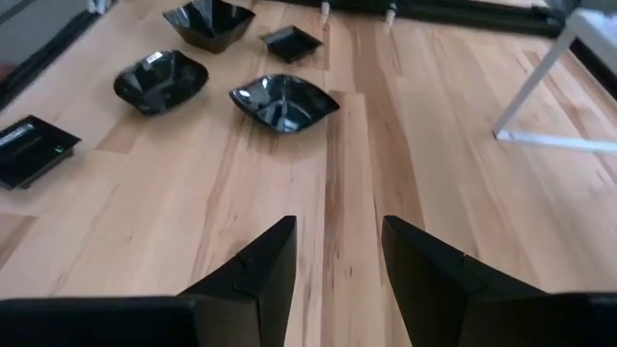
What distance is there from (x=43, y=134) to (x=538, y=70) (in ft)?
1.545

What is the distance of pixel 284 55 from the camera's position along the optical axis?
0.401 m

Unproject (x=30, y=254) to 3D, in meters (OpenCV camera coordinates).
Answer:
(-0.202, 0.057, 0.219)

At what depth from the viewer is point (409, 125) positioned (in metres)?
0.353

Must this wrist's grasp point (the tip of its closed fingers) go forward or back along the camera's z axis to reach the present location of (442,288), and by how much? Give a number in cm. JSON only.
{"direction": "back", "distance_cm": 4.3}

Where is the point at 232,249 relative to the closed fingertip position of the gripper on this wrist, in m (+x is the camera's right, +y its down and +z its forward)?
(-0.073, 0.039, 0.131)

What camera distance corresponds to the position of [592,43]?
0.783 ft

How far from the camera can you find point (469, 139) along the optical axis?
351 mm

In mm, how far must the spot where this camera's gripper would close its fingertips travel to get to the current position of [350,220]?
161

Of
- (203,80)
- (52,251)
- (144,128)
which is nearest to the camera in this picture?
(52,251)

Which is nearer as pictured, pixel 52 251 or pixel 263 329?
pixel 263 329

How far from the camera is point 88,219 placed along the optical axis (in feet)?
0.788

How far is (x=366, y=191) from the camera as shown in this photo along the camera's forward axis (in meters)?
0.289

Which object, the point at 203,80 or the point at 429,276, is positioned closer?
the point at 429,276

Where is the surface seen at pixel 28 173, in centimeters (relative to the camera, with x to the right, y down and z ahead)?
(-23.3, -0.1, 25.1)

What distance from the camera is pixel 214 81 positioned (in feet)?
1.191

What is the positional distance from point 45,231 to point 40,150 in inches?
3.30

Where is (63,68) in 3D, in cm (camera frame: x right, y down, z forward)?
(-28.4, -11.9, 34.7)

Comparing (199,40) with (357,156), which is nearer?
(357,156)

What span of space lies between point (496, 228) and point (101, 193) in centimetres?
34.2

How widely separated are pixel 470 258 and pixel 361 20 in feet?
1.656

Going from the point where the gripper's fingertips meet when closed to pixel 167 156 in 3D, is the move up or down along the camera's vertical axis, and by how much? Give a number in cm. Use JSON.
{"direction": "up", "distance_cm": 3.5}

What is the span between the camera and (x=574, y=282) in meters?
0.253

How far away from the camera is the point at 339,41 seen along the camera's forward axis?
45.1 cm

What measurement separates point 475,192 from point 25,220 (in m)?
0.383

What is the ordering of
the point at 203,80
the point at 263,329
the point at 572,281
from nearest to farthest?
the point at 263,329, the point at 572,281, the point at 203,80

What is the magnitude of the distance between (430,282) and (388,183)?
231 mm
